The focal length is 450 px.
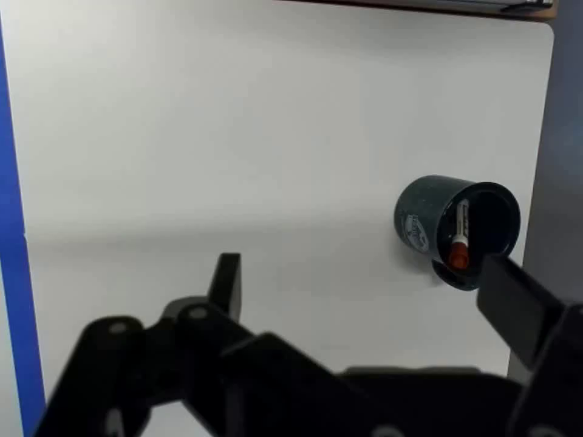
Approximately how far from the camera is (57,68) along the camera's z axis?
1.285 feet

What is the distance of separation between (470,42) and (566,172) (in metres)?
0.904

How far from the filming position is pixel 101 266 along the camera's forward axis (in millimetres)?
443

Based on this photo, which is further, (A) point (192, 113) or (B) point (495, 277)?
(A) point (192, 113)

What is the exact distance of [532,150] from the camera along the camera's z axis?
1.927 ft

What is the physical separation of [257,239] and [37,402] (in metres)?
0.284

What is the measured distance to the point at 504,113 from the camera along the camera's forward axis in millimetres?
560

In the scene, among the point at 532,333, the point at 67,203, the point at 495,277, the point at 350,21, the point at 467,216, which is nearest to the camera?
the point at 532,333

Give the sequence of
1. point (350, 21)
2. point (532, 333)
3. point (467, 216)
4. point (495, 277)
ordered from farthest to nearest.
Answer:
1. point (467, 216)
2. point (350, 21)
3. point (495, 277)
4. point (532, 333)

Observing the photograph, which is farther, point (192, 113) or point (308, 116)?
point (308, 116)

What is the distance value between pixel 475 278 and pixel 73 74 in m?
0.468

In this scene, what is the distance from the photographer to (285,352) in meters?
0.093

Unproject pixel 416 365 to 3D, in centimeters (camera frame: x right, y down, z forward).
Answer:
(16.9, 20.0, 61.1)

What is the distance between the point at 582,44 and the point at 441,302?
968 mm

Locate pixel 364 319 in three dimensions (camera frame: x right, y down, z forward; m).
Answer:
(0.092, 0.127, 0.564)

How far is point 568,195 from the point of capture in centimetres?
124.2

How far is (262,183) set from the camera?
0.478 meters

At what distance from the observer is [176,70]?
42.4 cm

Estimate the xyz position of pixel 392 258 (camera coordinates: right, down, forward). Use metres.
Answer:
(0.125, 0.050, 0.555)

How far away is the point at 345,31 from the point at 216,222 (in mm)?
242

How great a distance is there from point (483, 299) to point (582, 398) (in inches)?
3.15

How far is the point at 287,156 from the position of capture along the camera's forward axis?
1.577 feet
